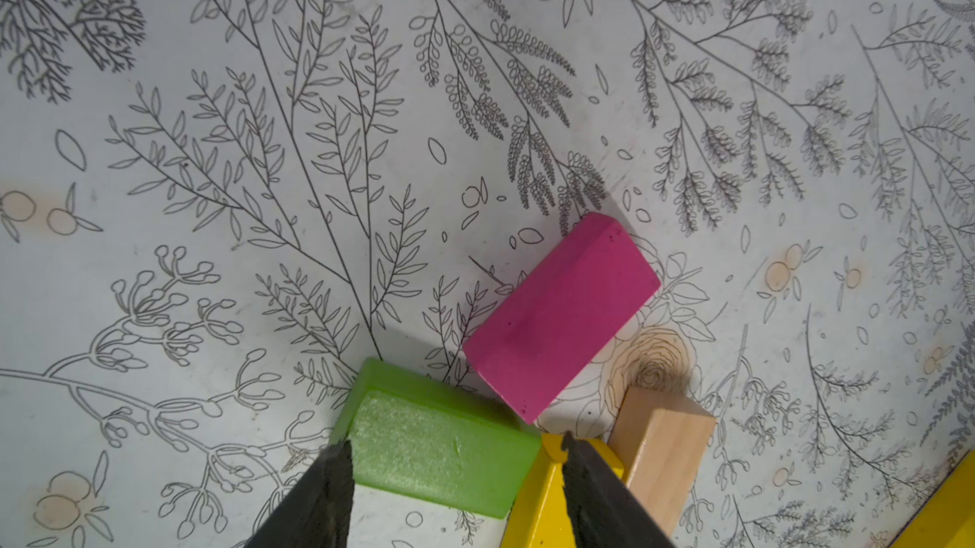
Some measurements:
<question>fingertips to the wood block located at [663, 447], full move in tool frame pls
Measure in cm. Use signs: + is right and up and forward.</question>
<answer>(+7.7, -3.7, +3.0)</answer>
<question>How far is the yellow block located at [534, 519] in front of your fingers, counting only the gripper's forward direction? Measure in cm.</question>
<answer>1.6</answer>
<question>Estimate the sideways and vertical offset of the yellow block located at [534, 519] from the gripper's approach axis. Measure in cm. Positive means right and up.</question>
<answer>(+2.9, -5.2)</answer>
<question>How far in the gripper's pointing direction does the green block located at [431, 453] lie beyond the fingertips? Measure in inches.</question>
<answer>0.6</answer>
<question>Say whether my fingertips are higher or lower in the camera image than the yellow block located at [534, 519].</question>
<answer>higher</answer>
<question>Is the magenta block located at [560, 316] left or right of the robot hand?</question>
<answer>right</answer>
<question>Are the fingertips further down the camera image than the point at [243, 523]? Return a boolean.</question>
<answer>false</answer>
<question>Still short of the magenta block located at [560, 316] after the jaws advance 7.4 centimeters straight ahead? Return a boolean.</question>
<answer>false</answer>
